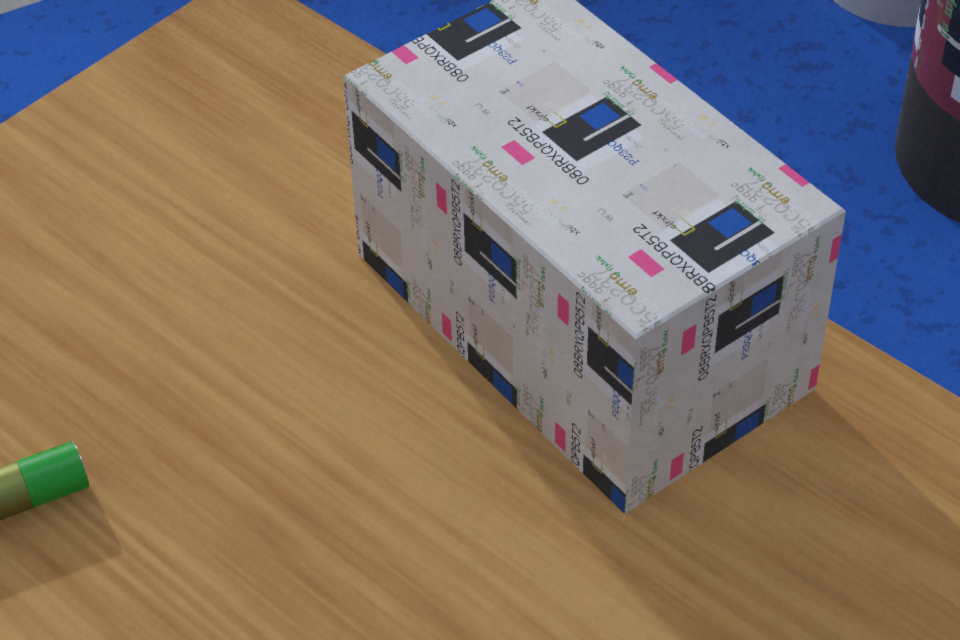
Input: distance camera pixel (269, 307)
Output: 62 centimetres.
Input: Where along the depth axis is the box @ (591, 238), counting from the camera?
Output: 53 centimetres.
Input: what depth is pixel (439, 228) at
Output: 58 centimetres.
